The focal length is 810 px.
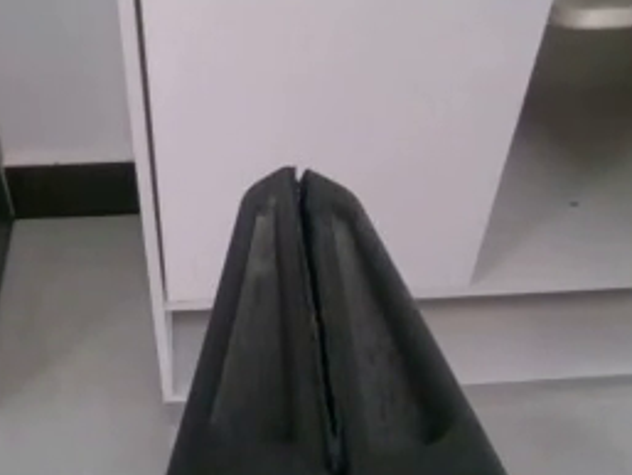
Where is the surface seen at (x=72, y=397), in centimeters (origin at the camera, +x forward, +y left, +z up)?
(73.2, 22.6, -14.8)

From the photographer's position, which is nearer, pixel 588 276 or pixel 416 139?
pixel 416 139

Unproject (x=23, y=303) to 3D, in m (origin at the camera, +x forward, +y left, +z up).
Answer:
(0.797, 0.298, -0.068)

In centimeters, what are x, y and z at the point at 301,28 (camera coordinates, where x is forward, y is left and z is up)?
(47.2, 1.0, 12.1)

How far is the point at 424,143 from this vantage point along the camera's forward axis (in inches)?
21.70

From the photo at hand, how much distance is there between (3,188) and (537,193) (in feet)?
1.76

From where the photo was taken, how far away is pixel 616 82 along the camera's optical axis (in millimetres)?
870

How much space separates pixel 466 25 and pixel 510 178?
0.30 meters

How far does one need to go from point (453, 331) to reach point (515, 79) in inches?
12.18

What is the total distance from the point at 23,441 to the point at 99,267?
0.21m

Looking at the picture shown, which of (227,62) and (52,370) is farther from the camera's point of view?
(52,370)

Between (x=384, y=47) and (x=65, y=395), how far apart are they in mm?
445

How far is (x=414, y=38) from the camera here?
0.49 meters

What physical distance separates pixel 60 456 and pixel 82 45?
384 millimetres

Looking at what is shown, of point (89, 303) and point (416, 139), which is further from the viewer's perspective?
point (89, 303)

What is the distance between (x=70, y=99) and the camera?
80.6 cm

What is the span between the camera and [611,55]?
854mm

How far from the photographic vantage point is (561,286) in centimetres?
68.8

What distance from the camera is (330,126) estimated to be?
1.729 ft

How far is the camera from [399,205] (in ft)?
1.93

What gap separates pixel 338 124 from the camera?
0.53 metres
